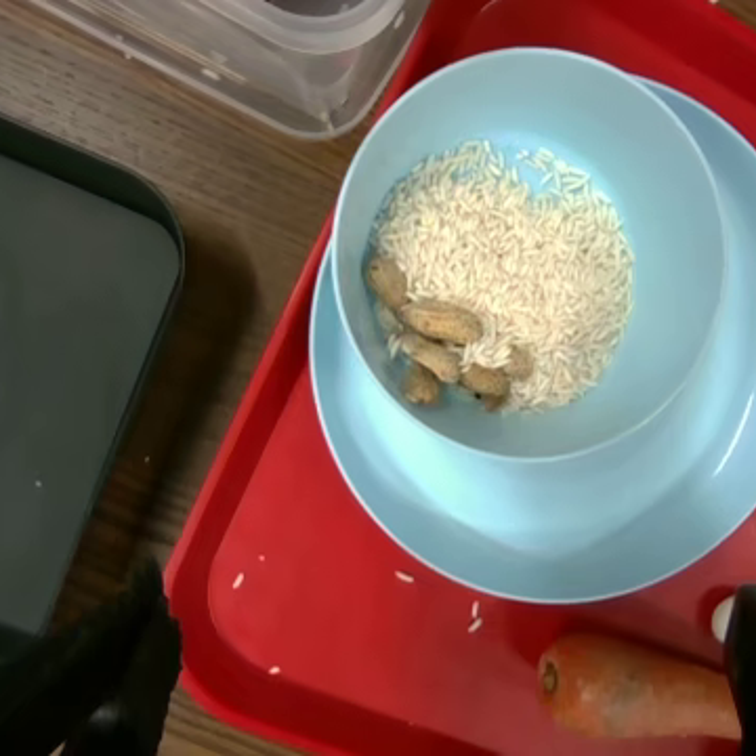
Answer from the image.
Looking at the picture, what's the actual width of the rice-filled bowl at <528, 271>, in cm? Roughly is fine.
12 cm
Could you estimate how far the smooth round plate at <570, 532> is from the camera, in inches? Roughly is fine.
10 in
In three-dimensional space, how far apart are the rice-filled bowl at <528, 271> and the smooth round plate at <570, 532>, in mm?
102 mm
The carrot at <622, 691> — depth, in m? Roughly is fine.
0.24 m
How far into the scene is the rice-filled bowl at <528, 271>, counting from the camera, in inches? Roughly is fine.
9 in
